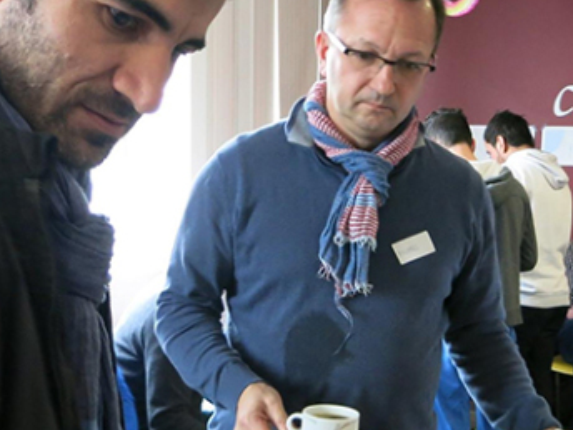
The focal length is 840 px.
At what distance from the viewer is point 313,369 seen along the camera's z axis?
5.01 feet

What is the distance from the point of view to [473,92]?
19.5 ft

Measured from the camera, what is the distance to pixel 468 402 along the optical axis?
3.59 metres

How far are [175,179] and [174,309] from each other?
9.67ft

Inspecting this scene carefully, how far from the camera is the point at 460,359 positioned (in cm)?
169

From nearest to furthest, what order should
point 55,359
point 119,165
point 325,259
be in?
point 55,359
point 325,259
point 119,165

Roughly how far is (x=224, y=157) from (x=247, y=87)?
339 cm

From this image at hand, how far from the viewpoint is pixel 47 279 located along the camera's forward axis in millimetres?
660

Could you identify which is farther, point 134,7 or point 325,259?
point 325,259

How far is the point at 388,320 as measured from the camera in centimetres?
154

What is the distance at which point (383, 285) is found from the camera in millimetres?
1549

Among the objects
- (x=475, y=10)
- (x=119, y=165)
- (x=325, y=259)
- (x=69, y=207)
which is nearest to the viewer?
(x=69, y=207)

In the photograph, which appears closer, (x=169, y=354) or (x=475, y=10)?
(x=169, y=354)

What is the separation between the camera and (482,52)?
5916 mm

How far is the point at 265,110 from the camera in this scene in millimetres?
5195

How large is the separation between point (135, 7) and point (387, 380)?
3.11 ft

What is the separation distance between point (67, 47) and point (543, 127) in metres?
5.36

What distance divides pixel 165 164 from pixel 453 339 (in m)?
3.03

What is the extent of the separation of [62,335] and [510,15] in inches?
219

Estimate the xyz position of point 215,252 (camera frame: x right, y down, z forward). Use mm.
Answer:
(-133, 73, 1611)

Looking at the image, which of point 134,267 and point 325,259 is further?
point 134,267

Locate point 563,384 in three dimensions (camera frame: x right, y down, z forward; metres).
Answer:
(1.59, 0.97, 4.70)

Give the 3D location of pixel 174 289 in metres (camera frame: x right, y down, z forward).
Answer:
(-0.22, 0.15, 1.64)
